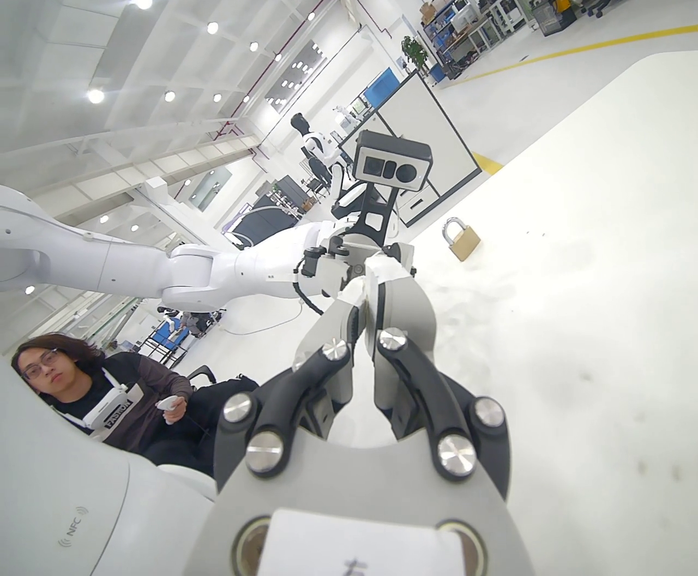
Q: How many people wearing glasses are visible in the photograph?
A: One person
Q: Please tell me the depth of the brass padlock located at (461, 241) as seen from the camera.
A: 38 cm.
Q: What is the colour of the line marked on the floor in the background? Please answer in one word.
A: Yellow
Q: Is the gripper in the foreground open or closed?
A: The gripper is closed.
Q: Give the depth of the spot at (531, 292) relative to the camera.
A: 27 cm.
